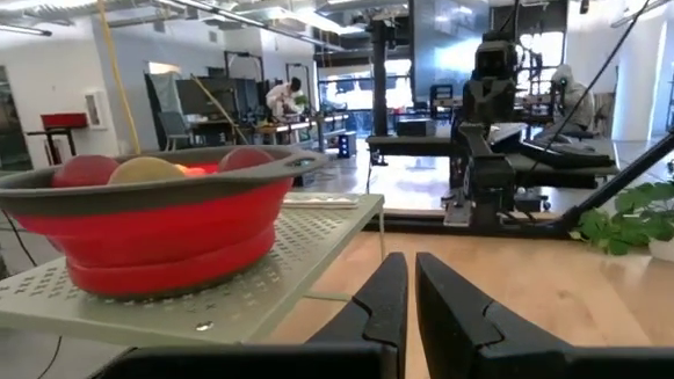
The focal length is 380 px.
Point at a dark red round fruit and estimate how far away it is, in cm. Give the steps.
Pixel: (245, 157)
Edge pixels: (220, 161), (268, 153)
Size in pixels = sqrt((268 - 220)**2 + (161 - 153)**2) = 49 px
Physical size ~ 3.3 cm
Distance from the camera = focal length * physical size / size in pixels = 380 * 3.3 / 49 = 25.6 cm
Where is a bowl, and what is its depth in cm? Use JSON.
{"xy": [154, 238], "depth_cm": 20.7}
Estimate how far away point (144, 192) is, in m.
0.191
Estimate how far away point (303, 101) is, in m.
5.060
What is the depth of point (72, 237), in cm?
19.9
